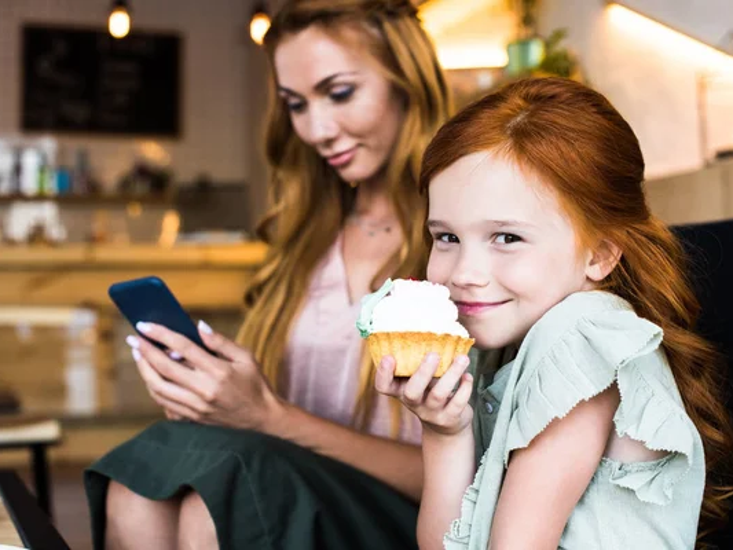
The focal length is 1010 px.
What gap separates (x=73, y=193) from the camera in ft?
23.8

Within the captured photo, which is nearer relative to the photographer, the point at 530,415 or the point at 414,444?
the point at 530,415

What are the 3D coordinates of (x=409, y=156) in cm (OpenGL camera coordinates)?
(8, 23, -195)

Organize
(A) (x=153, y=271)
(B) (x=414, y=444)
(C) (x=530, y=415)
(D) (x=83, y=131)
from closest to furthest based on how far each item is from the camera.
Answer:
1. (C) (x=530, y=415)
2. (B) (x=414, y=444)
3. (A) (x=153, y=271)
4. (D) (x=83, y=131)

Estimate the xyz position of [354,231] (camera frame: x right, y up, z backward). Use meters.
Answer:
(-0.03, 0.09, -2.13)

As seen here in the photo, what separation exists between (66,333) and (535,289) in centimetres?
460

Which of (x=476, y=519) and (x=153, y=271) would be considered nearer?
(x=476, y=519)

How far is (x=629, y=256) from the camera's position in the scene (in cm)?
124

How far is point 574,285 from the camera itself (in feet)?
3.98

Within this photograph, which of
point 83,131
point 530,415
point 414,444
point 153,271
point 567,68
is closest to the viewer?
point 530,415

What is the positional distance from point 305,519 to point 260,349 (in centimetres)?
72

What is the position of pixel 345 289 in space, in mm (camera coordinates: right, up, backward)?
(-42, -29, -2050)

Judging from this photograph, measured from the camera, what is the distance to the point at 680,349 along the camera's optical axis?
1.23m

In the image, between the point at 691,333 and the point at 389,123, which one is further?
the point at 389,123

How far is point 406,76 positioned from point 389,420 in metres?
0.67

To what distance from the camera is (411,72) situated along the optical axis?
196 cm

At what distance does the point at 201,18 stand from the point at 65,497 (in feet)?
14.0

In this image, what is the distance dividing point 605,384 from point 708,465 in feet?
1.03

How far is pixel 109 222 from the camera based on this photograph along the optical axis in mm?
7484

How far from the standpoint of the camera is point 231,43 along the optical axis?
25.5 ft

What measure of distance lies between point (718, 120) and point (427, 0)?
115 inches

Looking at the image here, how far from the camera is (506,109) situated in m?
1.25

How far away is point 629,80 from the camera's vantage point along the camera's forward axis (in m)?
3.63
